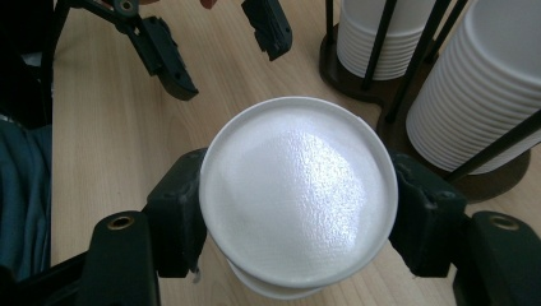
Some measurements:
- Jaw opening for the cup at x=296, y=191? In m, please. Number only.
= 0.054
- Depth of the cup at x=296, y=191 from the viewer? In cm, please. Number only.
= 7.9
